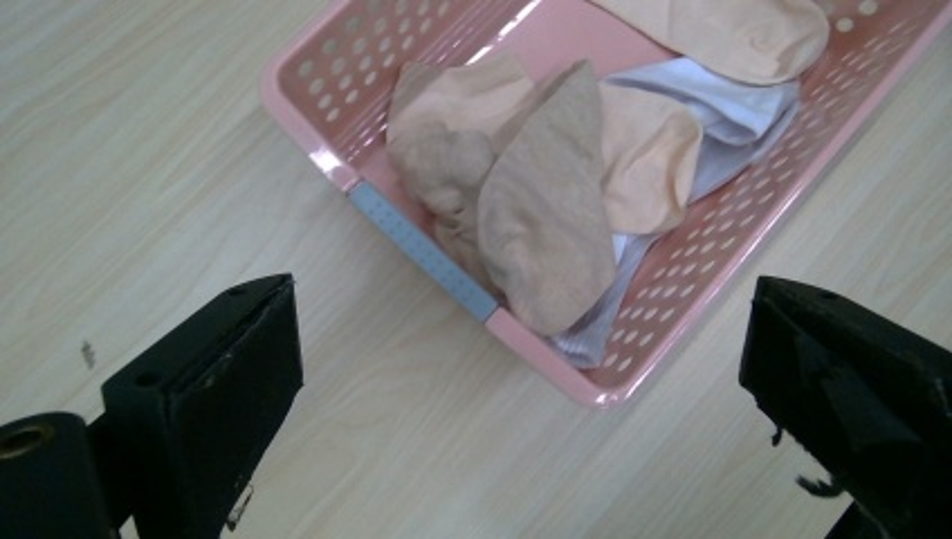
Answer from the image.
1. Which direction on screen, down or up, brings the pink basket near [328, 81] to the beige sock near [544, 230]?
down
2. Which way across the photo must the beige sock be dragged so that it reaches the pink basket near [328, 81]? Answer right or left.
left
